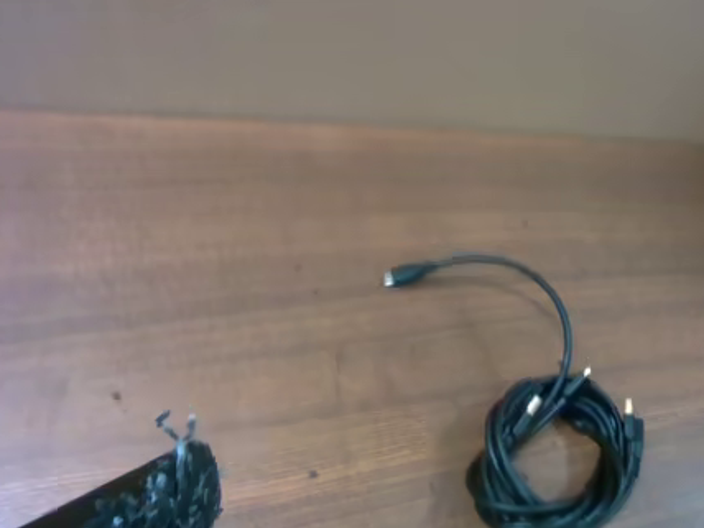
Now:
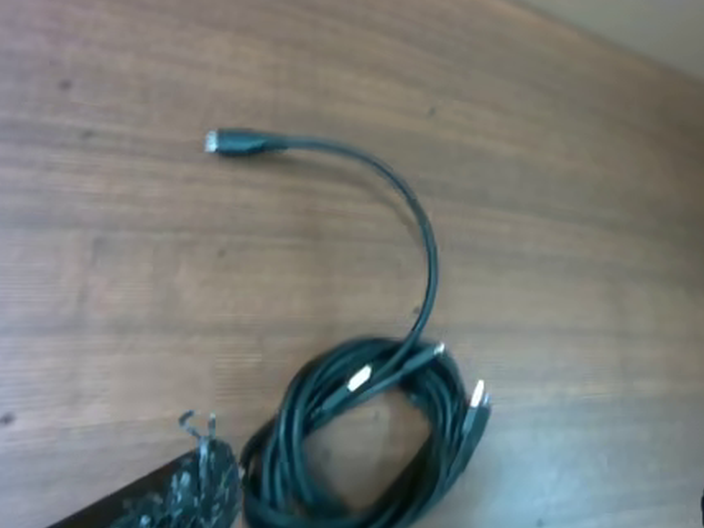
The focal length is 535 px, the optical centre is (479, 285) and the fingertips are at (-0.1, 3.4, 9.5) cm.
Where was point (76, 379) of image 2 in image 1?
[346, 444]
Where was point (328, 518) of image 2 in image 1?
[543, 505]
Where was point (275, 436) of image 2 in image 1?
[486, 459]
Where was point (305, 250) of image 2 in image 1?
[466, 336]
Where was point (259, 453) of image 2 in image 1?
[479, 472]
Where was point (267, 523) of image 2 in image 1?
[499, 512]
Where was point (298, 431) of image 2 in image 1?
[503, 446]
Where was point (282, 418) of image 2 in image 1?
[488, 445]
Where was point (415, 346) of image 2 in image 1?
[568, 377]
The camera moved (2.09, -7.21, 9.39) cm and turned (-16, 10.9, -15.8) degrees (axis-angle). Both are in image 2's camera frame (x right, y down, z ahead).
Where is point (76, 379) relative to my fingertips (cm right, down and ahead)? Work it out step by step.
In image 1: (346, 444)
Lens distortion: small
Without the rotation = (346, 444) rotated by (16, -10.9, 15.8) degrees = (218, 240)
Parallax in x = 218 − 76 = 142 px
Pixels from centre = 218 − 479 = -261 px
Depth = (focal length × move right − pixels from centre × move ahead) ÷ parallax = (535 × 2.09 − (-261) × 9.39) ÷ 142 = (1118.15 − (-2450.79)) ÷ 142 = 3568.94 ÷ 142 = 25.1 cm
Right of the camera ≈ -19.2 cm
Down from the camera ≈ 4.4 cm
Offset = (right, down, depth) − fingertips = (-19.2, 4.4, 25.1) − (-0.1, 3.4, 9.5) = (-19.1, 1.0, 15.6) cm
Would closing now pinch that exact spot? no
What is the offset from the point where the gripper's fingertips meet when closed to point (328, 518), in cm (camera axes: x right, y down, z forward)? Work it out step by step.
In image 1: (543, 505)
Lens distortion: small
Without the rotation = (543, 505) rotated by (16, -10.9, 15.8) degrees = (402, 341)
Parallax in y = 341 − 518 = -177 px
Pixels from centre = 341 − 285 = 56 px
Depth = (focal length × move down − pixels from centre × move ahead) ÷ parallax = (535 × (-7.21) − 56 × 9.39) ÷ (-177) = (-3857.35 − 525.84) ÷ (-177) = -4383.19 ÷ (-177) = 24.8 cm
Right of the camera = (x − centre x) × depth ÷ focal length = (328 − 479) × 24.8 ÷ 535 = -7.0 cm
Down from the camera = (y − centre y) × depth ÷ focal length = (518 − 285) × 24.8 ÷ 535 = 10.8 cm
Offset = (right, down, depth) − fingertips = (-7.0, 10.8, 24.8) − (-0.1, 3.4, 9.5) = (-6.9, 7.4, 15.3) cm
Would closing now pinch that exact spot? no
